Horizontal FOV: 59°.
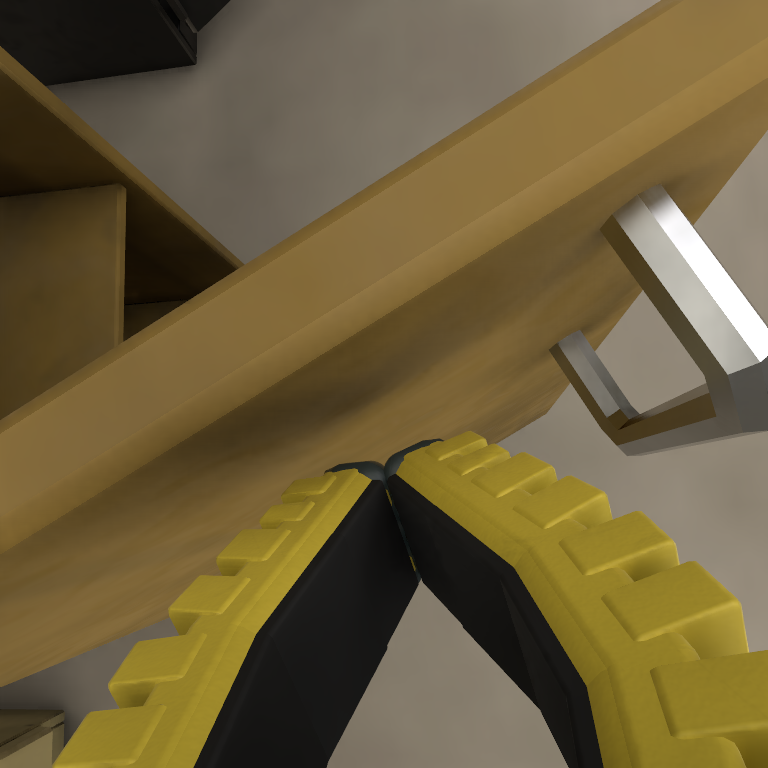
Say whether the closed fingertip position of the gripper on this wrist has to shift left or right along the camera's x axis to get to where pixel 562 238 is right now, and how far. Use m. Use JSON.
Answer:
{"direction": "right", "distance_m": 0.028}

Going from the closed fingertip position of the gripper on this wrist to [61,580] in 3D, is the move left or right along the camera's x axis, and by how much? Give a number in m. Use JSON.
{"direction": "left", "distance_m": 0.077}

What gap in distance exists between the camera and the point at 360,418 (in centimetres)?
17.0

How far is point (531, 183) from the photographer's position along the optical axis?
101 millimetres

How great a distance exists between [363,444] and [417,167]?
0.391 ft

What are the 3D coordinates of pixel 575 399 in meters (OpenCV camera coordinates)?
(0.200, 0.016, 0.700)

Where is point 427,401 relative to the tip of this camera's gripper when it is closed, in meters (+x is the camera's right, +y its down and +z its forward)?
(0.009, -0.022, 0.065)

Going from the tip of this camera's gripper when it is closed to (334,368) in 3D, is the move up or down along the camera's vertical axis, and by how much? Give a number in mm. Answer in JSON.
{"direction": "up", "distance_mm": 30}

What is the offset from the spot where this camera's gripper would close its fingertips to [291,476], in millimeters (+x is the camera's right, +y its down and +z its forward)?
(-30, -1, 55)

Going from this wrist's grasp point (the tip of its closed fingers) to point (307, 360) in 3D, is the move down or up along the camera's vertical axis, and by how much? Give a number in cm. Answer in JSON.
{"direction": "up", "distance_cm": 3.1}

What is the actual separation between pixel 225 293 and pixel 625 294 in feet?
0.52

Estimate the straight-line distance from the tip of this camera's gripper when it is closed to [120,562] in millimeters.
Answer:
80

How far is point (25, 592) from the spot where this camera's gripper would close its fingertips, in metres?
0.08

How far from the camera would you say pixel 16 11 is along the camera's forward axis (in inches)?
28.59

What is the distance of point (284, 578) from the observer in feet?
0.34

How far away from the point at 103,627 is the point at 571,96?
0.27 meters

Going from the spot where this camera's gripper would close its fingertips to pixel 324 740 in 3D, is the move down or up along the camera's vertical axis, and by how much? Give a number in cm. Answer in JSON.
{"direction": "down", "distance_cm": 2.7}

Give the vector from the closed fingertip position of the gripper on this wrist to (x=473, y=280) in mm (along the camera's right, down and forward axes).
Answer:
(11, -45, -23)

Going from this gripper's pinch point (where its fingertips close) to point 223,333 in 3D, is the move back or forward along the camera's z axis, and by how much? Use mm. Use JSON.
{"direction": "back", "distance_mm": 33}

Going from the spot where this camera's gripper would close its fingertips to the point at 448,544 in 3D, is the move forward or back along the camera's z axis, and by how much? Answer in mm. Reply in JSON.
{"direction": "back", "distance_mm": 30}
